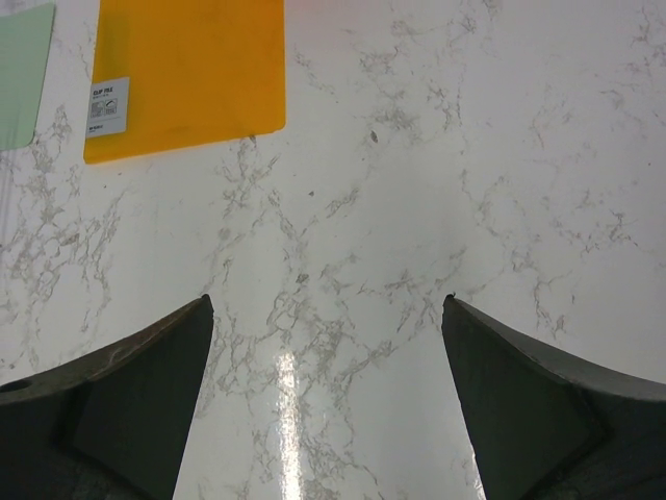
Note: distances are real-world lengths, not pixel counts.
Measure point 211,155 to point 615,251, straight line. Roughly 38.2 cm in a straight line.
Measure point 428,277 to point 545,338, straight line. Roughly 10.0 cm in a straight line.
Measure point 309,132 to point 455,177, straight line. Roughly 15.0 cm in a straight line.
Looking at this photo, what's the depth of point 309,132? That's 40.8 cm.
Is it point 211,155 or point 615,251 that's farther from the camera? Point 211,155 is more distant.
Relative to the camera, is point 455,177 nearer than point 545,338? nope
